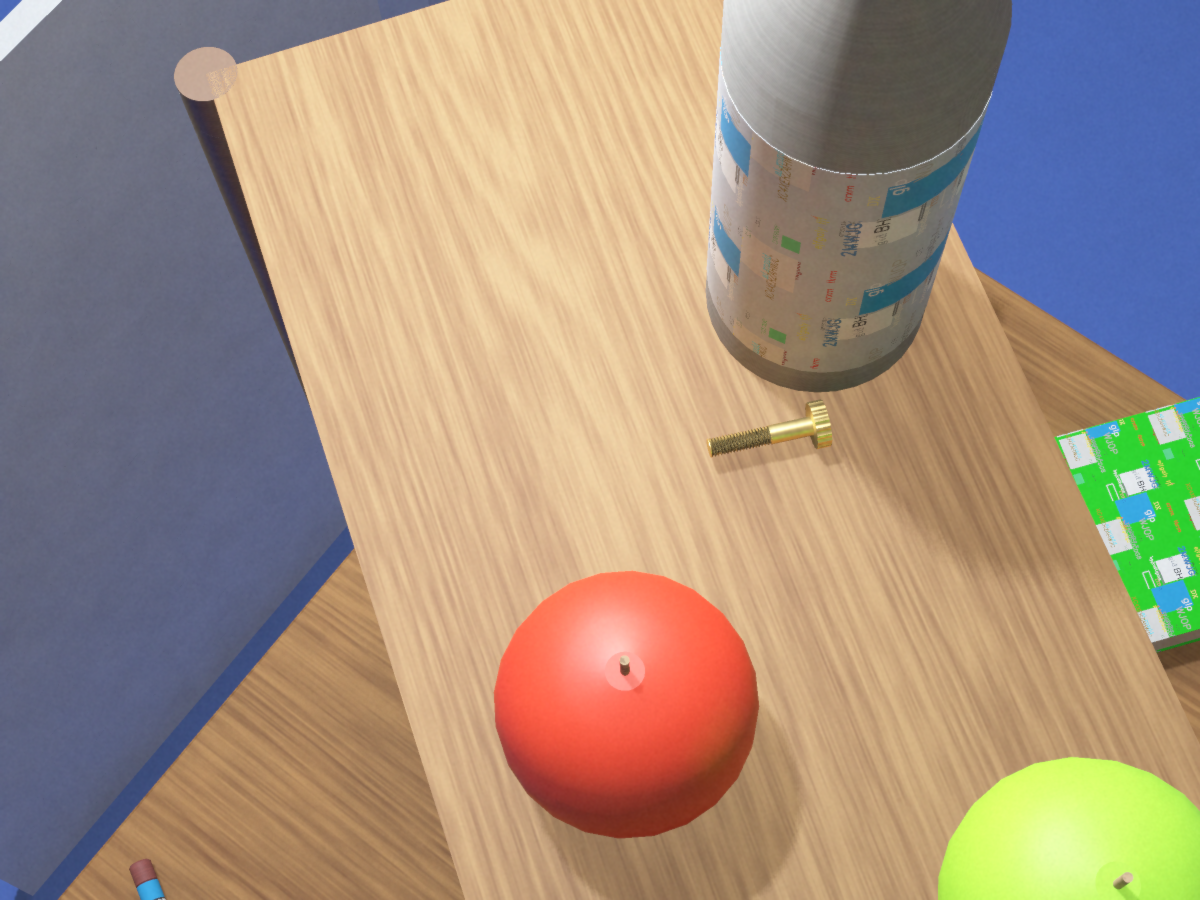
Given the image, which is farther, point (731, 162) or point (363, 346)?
point (363, 346)

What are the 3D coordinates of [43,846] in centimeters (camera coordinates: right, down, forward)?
(-57.9, 41.3, 197.9)

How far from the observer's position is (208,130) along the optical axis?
0.642 meters

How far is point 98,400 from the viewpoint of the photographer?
1.528 metres

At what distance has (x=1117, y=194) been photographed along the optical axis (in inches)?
91.46

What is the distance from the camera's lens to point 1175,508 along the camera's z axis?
113.1 centimetres

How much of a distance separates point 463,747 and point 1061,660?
0.173 m

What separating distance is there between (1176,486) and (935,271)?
645mm

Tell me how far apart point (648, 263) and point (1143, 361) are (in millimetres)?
1756

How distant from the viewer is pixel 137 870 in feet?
3.565

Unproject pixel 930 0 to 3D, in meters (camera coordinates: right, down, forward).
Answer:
(0.073, -0.099, 0.419)

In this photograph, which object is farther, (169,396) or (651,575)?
(169,396)

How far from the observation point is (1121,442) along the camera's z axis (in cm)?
114.8

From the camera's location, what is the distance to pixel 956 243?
23.56 inches

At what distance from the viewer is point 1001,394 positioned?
1.899 ft

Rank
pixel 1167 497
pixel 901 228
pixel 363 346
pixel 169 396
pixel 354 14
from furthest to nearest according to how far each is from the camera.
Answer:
pixel 169 396 > pixel 354 14 > pixel 1167 497 > pixel 363 346 > pixel 901 228

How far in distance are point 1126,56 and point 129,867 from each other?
1.761 metres
